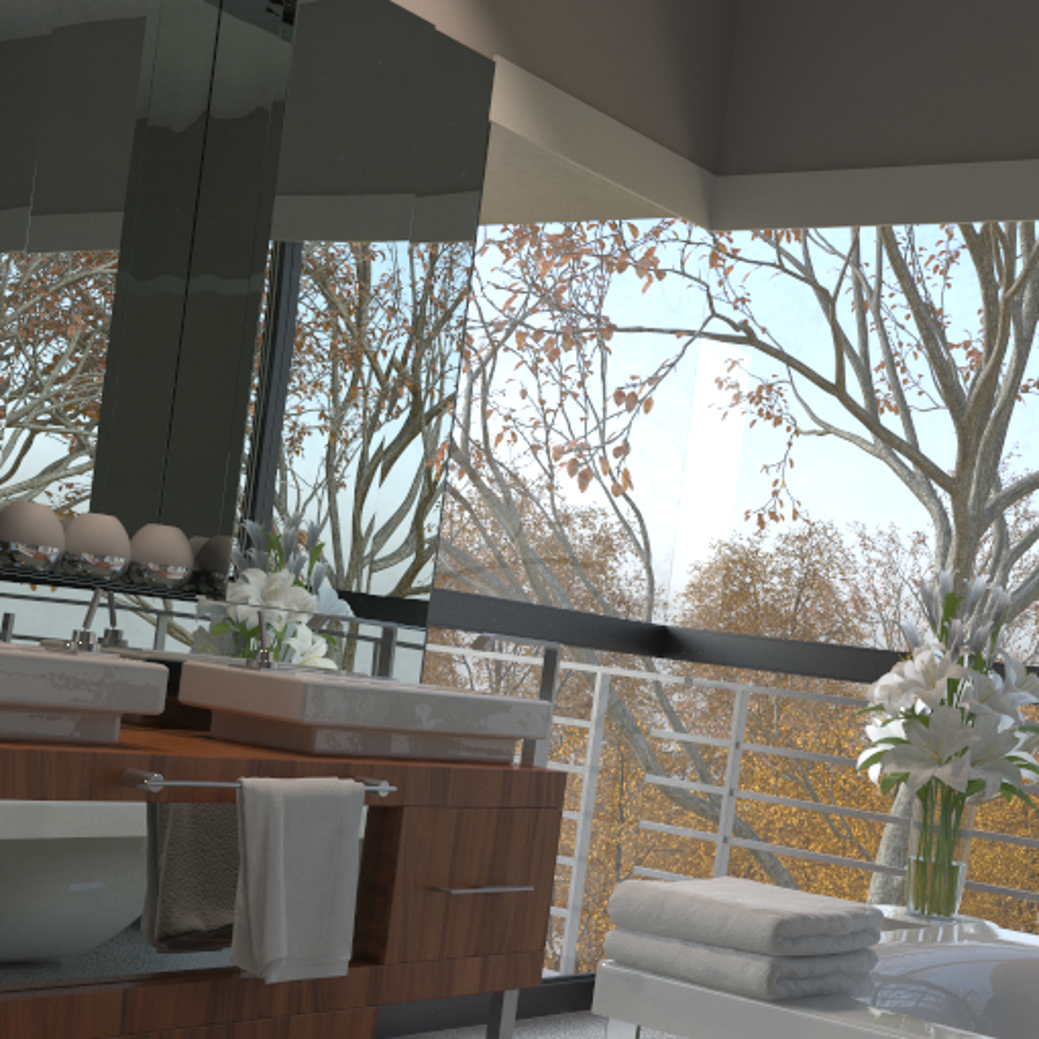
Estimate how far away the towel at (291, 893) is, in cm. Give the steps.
Edge pixels: (302, 778), (294, 979)
Real size ~ 36.2 cm
Size in pixels = sqrt((302 - 294)**2 + (979 - 778)**2) = 201 px
Focal length ~ 1810 px
Depth = focal length * real size / size in pixels = 1810 * 36.2 / 201 = 326.0 cm
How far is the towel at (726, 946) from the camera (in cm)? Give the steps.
Edge pixels: (607, 911), (876, 964)
Real size ~ 42.1 cm
Size in pixels = sqrt((876 - 607)**2 + (964 - 911)**2) = 274 px
Depth = focal length * real size / size in pixels = 1810 * 42.1 / 274 = 278.1 cm
